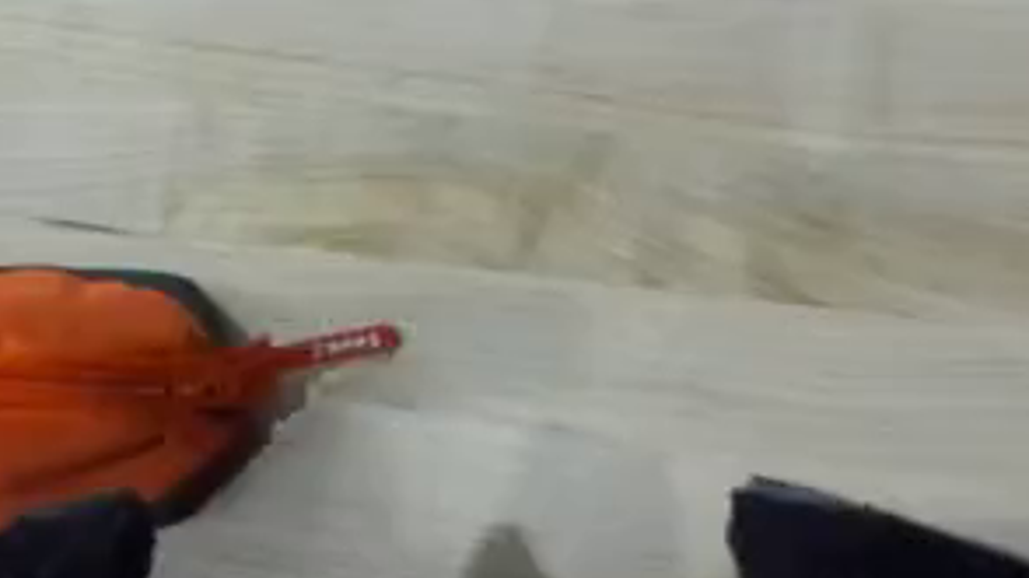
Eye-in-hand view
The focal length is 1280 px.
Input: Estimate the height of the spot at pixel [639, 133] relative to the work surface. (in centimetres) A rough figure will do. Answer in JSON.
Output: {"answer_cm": 0}
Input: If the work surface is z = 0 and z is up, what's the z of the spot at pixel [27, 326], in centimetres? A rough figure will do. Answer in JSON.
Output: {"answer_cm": 8}
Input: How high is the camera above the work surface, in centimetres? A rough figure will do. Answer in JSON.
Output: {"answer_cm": 37}
